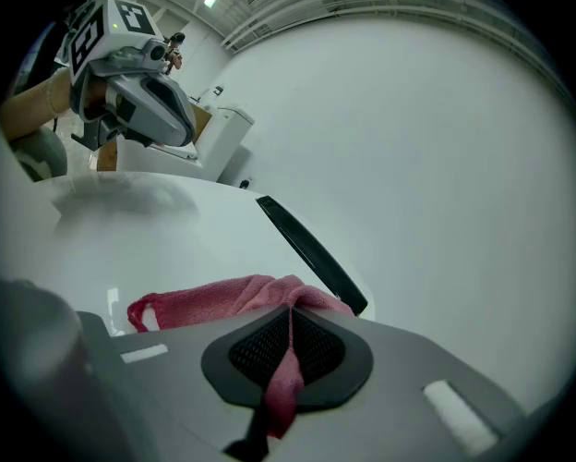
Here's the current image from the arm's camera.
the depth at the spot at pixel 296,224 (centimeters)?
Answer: Around 27.9 cm.
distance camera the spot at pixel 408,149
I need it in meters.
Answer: 0.330 m or so.
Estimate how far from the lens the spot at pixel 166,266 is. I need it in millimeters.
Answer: The spot at pixel 166,266 sits about 96 mm away.
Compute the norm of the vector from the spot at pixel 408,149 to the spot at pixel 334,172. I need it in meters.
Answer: They're about 0.269 m apart.
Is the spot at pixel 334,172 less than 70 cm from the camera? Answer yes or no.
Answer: yes
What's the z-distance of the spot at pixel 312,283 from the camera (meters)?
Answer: It's 0.192 m away.
